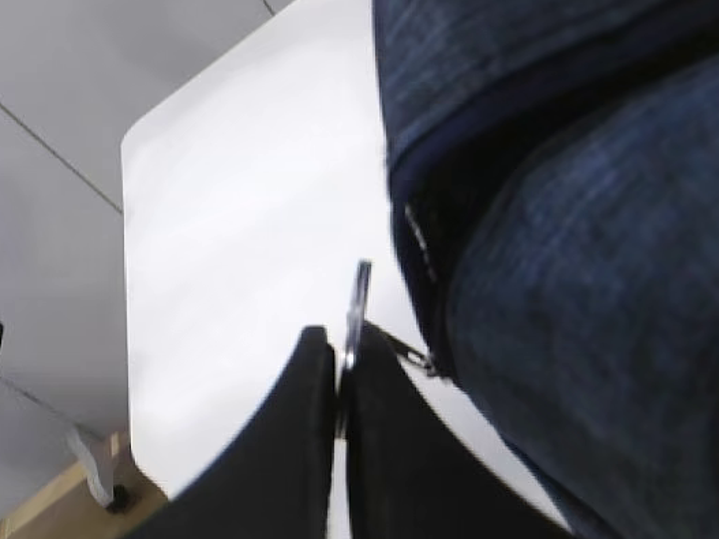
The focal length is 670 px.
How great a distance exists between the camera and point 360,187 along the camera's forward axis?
0.42 metres

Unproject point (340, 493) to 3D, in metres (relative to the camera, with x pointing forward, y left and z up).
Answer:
(0.293, 0.008, -0.095)

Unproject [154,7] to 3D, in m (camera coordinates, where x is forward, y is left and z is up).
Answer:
(0.877, 0.274, 0.351)

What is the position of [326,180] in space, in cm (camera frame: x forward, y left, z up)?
(44.1, 2.2, 5.9)

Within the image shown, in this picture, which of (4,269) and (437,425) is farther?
(4,269)

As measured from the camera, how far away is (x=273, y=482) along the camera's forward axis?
75 mm

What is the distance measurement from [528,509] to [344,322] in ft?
0.93

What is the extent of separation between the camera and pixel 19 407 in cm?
122.5

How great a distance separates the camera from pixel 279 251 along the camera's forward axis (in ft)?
1.38

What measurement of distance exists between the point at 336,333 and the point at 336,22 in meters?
0.35

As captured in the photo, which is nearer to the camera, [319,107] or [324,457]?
[324,457]

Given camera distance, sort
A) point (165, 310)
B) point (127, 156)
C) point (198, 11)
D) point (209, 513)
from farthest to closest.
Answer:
point (198, 11) > point (127, 156) > point (165, 310) > point (209, 513)

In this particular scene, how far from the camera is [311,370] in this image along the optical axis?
3.99 inches

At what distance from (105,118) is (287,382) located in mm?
939

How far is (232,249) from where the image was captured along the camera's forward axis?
1.488 ft

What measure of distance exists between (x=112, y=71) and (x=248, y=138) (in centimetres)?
47.1

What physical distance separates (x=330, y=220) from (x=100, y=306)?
838mm

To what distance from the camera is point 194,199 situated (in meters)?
0.53

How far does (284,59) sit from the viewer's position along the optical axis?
60.1 centimetres

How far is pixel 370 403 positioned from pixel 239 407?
0.28 m

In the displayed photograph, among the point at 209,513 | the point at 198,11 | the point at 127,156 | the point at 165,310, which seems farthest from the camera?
the point at 198,11

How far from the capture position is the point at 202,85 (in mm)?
672
